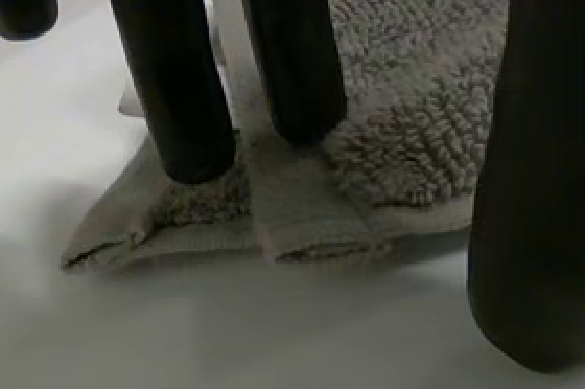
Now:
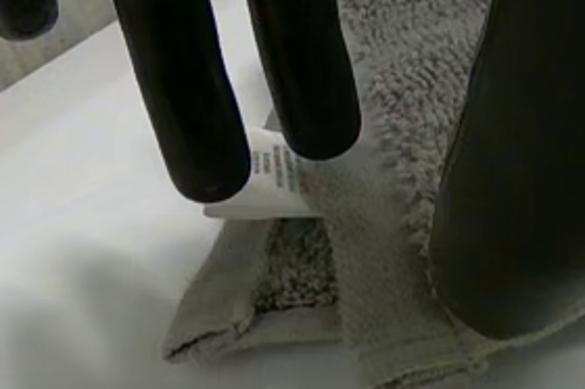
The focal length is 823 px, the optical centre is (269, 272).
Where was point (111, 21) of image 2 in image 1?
out of view
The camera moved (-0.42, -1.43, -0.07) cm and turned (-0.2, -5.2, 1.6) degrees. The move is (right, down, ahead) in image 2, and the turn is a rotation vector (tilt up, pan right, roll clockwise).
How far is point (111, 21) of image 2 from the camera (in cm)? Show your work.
Match in image 1: out of view, so can't triangulate
Depth by eye ≈ 56.1 cm
